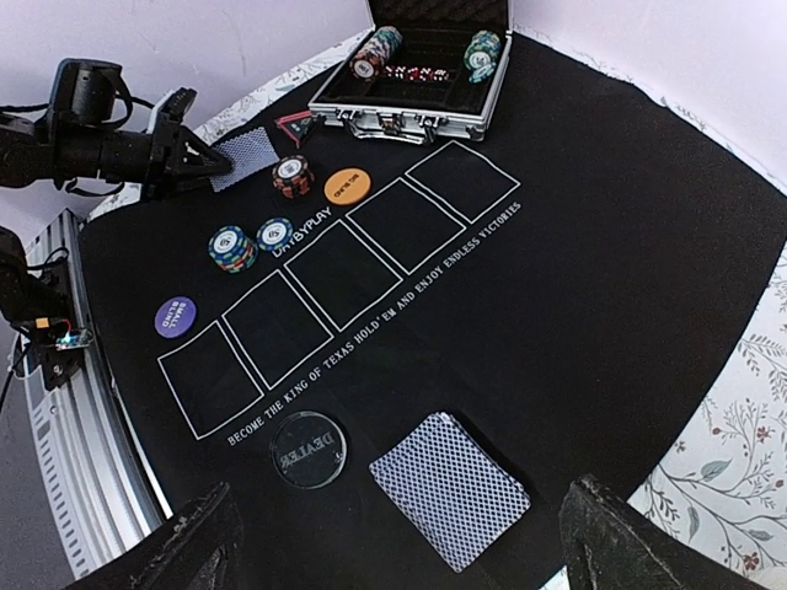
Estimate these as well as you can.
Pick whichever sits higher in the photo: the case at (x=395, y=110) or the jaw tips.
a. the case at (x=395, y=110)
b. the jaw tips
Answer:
a
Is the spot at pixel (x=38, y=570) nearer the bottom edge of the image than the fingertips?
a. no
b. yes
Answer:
b
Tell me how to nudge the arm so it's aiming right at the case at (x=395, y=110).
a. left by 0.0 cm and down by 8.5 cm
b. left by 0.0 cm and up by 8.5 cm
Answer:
b
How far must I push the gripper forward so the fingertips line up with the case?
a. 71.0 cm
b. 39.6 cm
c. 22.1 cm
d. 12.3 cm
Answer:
b
